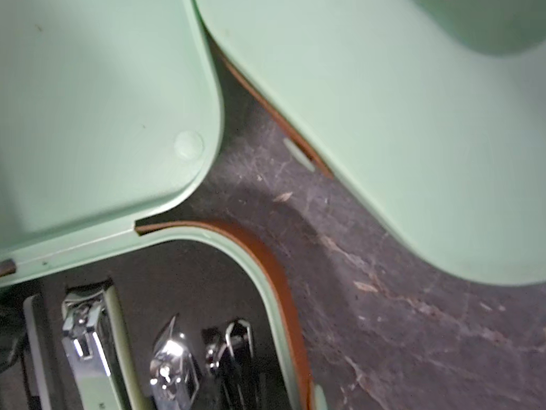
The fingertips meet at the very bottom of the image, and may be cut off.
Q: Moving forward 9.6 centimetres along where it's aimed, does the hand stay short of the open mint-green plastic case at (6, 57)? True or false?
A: false
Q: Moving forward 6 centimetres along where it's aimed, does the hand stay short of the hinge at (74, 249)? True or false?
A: false
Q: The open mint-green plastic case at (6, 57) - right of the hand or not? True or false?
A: false
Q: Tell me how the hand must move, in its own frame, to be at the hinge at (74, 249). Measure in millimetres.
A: left: 52 millimetres / up: 28 millimetres / forward: 27 millimetres
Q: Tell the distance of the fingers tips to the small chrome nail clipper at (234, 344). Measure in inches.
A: approx. 0.6 inches
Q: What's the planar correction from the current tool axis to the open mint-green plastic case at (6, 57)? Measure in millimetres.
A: left: 68 millimetres / up: 77 millimetres
